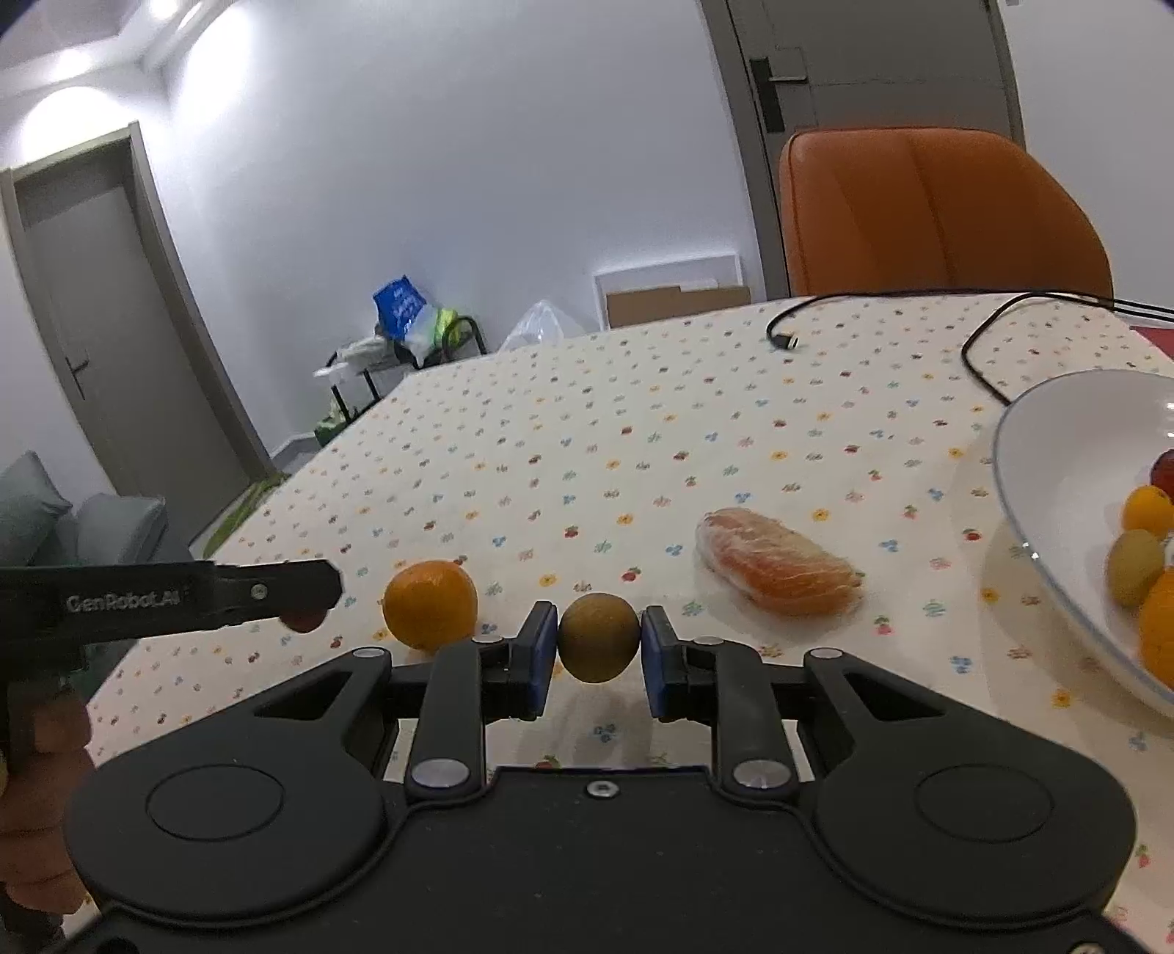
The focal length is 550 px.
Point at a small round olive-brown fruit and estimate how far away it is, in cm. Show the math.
Position in the image: (598, 638)
Endpoints: (599, 593), (599, 683)
Size in pixels = 683 - 593 = 90 px
Physical size: about 2.1 cm
Depth = focal length * physical size / size in pixels = 550 * 2.1 / 90 = 12.8 cm
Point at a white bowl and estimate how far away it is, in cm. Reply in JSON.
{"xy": [1057, 470], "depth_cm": 16.2}
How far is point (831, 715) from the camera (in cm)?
7.1
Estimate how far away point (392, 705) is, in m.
0.08
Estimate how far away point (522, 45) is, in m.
1.21
